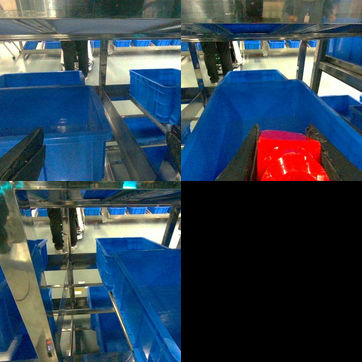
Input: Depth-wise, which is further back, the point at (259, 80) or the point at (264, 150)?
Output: The point at (259, 80).
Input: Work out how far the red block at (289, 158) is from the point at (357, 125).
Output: Approximately 830 millimetres.
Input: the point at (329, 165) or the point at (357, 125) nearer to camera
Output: The point at (329, 165).
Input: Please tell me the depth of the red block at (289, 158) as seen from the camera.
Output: Approximately 65 millimetres.
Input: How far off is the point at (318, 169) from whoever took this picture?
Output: Approximately 63 millimetres.
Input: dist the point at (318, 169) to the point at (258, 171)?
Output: Approximately 28 millimetres.
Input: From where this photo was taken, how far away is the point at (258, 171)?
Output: Approximately 72 millimetres.
